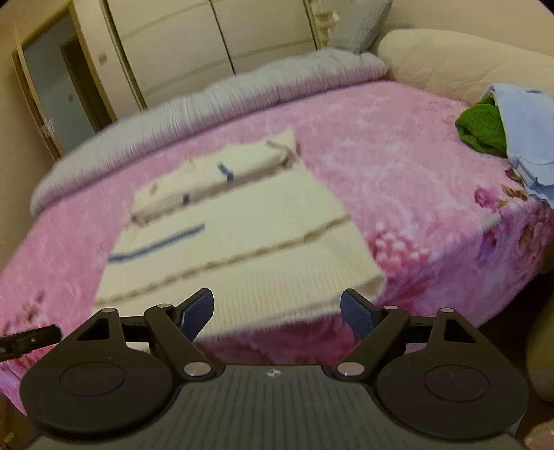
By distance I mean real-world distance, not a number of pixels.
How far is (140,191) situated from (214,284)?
1.709ft

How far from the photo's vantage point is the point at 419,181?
0.407 m

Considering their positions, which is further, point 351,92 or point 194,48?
point 194,48

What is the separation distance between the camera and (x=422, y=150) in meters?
0.478

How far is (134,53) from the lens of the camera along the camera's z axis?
1588 millimetres

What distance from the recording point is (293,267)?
1.110ft

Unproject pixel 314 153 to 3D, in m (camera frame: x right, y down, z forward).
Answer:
(0.096, -0.194, 0.586)

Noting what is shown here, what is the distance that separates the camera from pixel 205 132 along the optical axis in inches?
38.55

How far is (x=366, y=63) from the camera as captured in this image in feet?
2.997

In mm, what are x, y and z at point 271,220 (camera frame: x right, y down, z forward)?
(-3, -26, 430)

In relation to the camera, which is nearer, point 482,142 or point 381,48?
point 482,142

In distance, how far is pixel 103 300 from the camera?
1.272 ft

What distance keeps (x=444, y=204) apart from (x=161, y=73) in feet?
7.726

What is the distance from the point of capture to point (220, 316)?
1.026ft

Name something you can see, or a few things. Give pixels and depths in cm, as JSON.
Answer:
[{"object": "cream headboard", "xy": [461, 59], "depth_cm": 53.9}, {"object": "wardrobe", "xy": [215, 35], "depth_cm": 167.0}]

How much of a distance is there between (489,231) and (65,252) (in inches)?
40.41

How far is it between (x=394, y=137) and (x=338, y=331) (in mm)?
482

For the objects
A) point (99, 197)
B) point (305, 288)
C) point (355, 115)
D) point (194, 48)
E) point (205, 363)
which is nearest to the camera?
point (205, 363)
